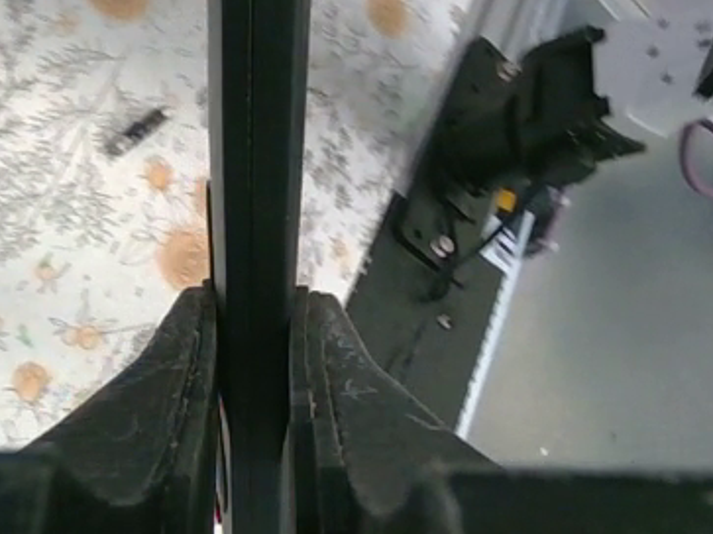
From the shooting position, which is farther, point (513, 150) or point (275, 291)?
point (513, 150)

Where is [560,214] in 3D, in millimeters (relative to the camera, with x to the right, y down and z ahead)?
(166, -44, 708)

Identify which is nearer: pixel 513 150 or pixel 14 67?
pixel 14 67

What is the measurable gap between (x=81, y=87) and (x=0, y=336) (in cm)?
14.8

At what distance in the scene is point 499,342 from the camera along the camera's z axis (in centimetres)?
64.5

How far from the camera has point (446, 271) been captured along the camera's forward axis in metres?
0.611

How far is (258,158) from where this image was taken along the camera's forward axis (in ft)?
0.345

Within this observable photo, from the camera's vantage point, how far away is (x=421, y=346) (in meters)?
0.592

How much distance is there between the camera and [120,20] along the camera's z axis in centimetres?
48.7

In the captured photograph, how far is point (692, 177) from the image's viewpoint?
85.2 cm

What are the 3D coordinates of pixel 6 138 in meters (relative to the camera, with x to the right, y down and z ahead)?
(-0.187, -0.069, 0.434)

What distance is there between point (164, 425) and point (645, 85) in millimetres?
471

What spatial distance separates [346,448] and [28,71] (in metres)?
0.426

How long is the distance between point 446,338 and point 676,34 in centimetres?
24.8

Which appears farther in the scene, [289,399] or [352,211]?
[352,211]

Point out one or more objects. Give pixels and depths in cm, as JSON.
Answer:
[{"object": "battery", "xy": [132, 132], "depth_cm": 47.9}, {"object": "remote control", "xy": [262, 20], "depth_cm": 9.5}]

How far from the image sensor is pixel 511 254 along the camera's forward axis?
66.8cm

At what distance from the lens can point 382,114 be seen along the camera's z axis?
2.001 feet
